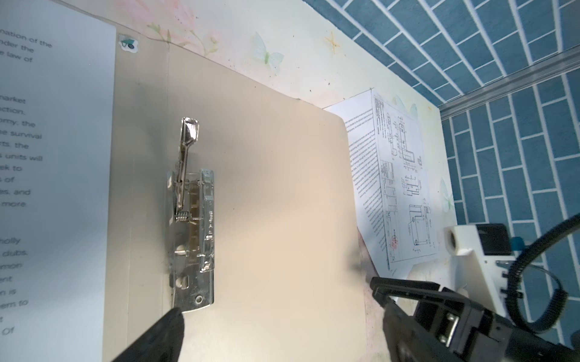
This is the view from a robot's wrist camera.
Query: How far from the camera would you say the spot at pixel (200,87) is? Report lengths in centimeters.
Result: 18.8 centimeters.
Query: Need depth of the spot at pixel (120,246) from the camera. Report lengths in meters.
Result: 0.140 meters.
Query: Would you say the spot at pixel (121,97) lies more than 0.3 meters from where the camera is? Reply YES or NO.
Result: NO.
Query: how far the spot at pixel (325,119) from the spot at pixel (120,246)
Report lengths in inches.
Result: 10.4 inches.
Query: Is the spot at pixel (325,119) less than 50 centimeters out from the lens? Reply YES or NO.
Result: YES.
